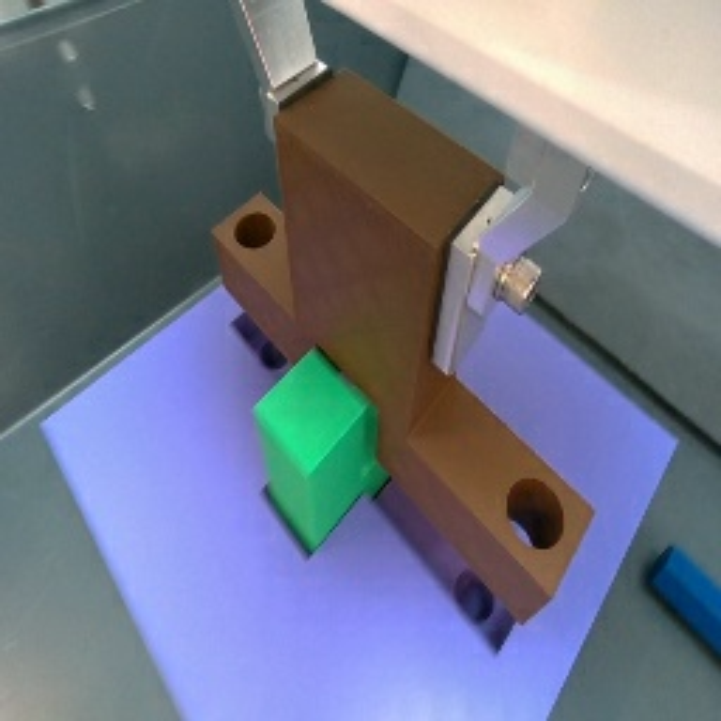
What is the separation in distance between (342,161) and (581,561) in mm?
168

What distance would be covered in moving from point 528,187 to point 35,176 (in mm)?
271

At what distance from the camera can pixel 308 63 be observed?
0.444ft

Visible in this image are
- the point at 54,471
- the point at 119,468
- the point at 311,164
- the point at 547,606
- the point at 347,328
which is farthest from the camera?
the point at 54,471

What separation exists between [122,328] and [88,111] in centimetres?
10.6

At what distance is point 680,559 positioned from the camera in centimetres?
23.1

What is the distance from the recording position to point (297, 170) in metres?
0.13

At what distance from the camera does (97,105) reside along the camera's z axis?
25.9 cm

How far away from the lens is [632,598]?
24.0 centimetres

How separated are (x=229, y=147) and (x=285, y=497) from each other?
0.719 feet

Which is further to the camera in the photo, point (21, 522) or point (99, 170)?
point (99, 170)

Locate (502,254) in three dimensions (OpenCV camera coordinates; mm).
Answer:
(35, -18, 102)

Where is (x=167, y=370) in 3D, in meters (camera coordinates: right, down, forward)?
(-0.099, 0.004, 0.236)

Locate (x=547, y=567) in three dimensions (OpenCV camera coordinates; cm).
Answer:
(6.2, 4.9, 13.9)

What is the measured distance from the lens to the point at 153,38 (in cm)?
26.8

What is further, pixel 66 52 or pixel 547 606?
pixel 66 52

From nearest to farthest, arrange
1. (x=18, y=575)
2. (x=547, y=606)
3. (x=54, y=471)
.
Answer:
(x=547, y=606) → (x=18, y=575) → (x=54, y=471)

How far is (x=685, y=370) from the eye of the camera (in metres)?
0.29

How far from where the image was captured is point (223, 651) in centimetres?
17.2

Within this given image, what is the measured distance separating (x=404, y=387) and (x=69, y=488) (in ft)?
0.73

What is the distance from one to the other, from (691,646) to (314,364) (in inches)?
9.07

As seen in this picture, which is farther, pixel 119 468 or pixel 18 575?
pixel 18 575

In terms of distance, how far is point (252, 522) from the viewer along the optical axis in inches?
7.78
